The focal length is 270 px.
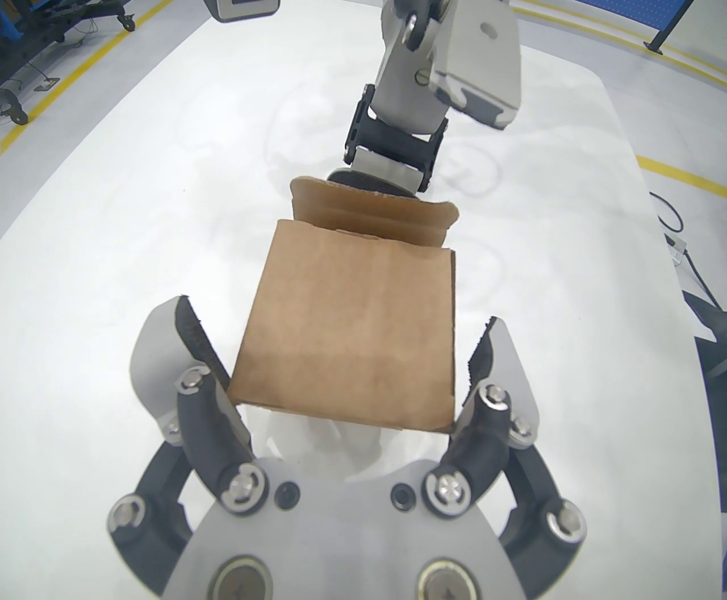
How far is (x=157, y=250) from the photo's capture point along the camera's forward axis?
0.669 feet

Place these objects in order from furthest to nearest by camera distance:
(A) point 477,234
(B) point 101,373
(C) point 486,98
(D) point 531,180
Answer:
(D) point 531,180 → (A) point 477,234 → (B) point 101,373 → (C) point 486,98

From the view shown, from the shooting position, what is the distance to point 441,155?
0.888 feet

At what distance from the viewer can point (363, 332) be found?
109 mm

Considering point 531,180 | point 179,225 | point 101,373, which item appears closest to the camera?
point 101,373

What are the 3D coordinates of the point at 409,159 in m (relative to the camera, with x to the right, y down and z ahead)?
(0.035, -0.082, 0.152)

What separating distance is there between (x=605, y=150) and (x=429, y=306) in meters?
0.384

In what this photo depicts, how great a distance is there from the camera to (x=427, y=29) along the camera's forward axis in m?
0.097

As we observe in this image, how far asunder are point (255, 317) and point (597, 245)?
1.014 feet

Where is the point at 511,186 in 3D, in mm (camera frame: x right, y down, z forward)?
(163, -117, 264)

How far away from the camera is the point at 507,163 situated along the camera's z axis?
0.277 meters

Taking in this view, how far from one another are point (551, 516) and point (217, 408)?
88 millimetres

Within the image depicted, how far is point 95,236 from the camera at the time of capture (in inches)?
8.02

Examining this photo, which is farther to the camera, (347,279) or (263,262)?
(263,262)

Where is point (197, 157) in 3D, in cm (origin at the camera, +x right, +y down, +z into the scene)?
(-13.9, -13.6, 24.4)

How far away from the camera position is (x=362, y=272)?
120 millimetres

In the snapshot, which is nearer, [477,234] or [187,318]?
[187,318]

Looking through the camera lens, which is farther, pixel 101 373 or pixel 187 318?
pixel 101 373

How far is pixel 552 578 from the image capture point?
52mm

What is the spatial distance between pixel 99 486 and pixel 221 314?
0.391 ft

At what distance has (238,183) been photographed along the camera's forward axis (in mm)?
235

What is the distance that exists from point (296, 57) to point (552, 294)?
0.394 meters

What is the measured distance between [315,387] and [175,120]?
12.50 inches
